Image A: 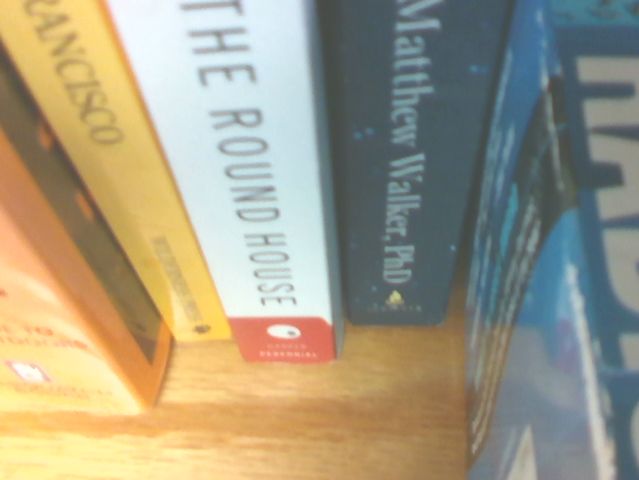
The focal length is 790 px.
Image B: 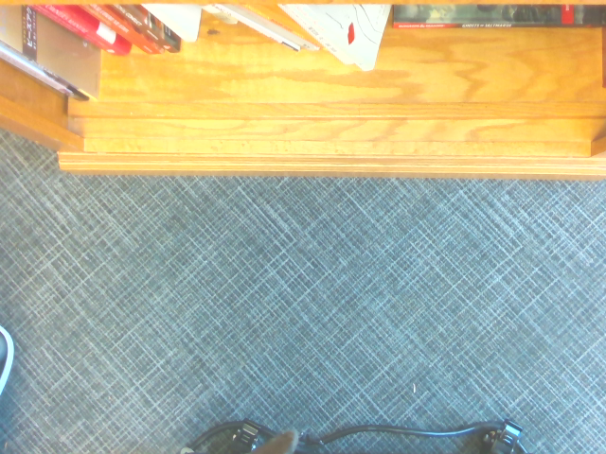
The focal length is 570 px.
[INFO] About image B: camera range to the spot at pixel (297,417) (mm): 381
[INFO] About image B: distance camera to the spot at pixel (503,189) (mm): 382
